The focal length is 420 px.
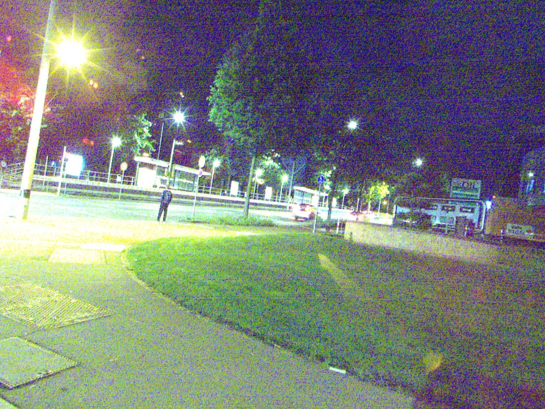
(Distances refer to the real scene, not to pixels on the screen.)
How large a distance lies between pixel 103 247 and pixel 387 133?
3912 centimetres

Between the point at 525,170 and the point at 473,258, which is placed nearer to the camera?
the point at 473,258

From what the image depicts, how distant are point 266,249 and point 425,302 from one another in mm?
3165

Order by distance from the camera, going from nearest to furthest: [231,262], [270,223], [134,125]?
[231,262] < [270,223] < [134,125]

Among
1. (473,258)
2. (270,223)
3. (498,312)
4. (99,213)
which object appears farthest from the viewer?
(270,223)

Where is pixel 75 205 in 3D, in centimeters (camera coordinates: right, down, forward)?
(-1078, 7, 2217)

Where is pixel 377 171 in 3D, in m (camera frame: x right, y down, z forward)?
(10.15, -3.09, 42.33)

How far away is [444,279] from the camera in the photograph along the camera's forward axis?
6329 millimetres

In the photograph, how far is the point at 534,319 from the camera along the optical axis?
209 inches

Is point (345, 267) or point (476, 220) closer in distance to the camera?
point (345, 267)

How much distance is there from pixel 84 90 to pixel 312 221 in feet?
171

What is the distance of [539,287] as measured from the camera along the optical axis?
21.1 feet

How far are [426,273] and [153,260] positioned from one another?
463cm

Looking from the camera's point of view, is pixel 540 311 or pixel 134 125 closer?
pixel 540 311

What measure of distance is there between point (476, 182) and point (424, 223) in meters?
51.8

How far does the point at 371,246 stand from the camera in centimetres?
786

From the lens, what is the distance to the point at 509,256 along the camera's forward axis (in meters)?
10.8

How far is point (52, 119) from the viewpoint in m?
46.0

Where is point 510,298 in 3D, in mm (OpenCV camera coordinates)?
(3104, 1186, 5825)

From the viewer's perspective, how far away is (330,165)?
132 feet

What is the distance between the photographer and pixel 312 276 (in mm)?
6313

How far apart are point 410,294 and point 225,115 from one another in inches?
814

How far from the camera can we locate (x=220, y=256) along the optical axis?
301 inches
